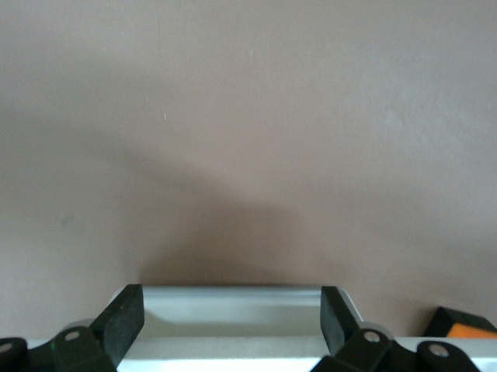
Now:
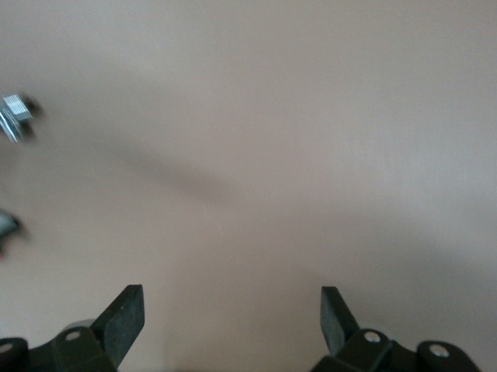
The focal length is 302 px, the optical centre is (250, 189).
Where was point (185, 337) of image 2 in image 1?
[142, 244]
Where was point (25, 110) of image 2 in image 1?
out of view
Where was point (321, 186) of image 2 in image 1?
[272, 55]
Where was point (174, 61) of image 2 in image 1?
out of view
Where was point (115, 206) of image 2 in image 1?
[43, 97]
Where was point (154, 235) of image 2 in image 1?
[92, 129]
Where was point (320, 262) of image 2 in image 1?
[279, 147]
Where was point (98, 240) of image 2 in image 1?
[31, 140]
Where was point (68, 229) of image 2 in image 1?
out of view
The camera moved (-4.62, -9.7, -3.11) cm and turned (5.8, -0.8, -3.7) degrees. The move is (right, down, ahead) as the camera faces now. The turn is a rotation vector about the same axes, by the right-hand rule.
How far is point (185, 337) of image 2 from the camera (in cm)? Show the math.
Same point in image 1: (142, 244)
Lens distortion: small
Corrected for the turn = (142, 244) rotated by (-5.8, 0.8, 3.7) degrees = (140, 269)
Shift in y = 269 - 337 = -68 px
Pixels from centre = 269 - 189 = 80 px
Depth = (focal length * move down - pixels from centre * move ahead) / shift = (302 * (-9.7) - 80 * (-3.11)) / (-68) = (-2929.4 - (-248.8)) / (-68) = -2680.6 / (-68) = 39.4 cm
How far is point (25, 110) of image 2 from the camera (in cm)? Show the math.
Same point in image 1: out of view, so can't triangulate
Estimated depth ~ 31.5 cm
